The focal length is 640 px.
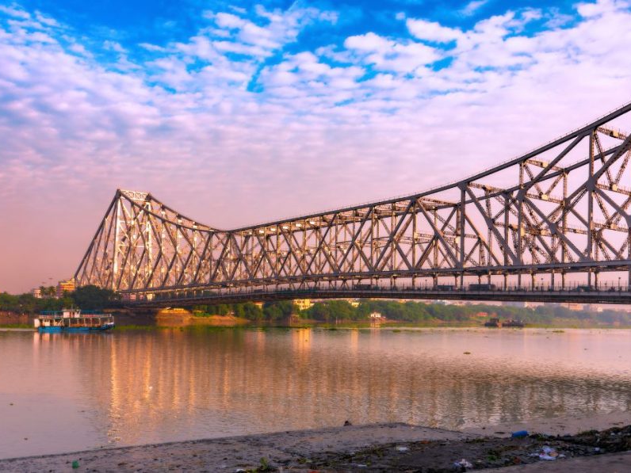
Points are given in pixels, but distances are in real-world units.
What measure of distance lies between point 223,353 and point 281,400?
33105 millimetres

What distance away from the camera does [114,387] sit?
4107cm

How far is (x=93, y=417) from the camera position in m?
30.5

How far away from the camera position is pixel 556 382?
156 ft

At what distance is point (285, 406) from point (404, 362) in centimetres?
2990

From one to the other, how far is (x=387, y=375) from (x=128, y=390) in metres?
20.0

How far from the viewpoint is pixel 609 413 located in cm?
3188

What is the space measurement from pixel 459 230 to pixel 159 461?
62.4 metres

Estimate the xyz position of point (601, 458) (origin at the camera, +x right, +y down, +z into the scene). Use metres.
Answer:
(6.75, 5.25, 14.92)

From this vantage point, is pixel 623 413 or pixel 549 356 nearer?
pixel 623 413

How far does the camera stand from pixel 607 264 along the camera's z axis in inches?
2113

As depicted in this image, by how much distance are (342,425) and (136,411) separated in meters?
11.0

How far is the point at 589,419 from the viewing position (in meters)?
29.3

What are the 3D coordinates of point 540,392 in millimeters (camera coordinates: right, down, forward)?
(14655, 10182, 41225)

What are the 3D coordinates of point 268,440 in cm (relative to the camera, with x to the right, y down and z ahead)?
(-168, 731, 2273)

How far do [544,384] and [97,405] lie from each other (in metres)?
30.6

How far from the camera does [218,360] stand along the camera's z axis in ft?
194

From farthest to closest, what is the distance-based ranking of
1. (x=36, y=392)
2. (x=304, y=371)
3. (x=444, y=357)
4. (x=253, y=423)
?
(x=444, y=357)
(x=304, y=371)
(x=36, y=392)
(x=253, y=423)

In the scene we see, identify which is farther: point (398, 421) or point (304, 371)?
point (304, 371)

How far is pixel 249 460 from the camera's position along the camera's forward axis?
1909 centimetres

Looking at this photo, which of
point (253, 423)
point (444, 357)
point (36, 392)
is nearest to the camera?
point (253, 423)

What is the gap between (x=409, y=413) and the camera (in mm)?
31584
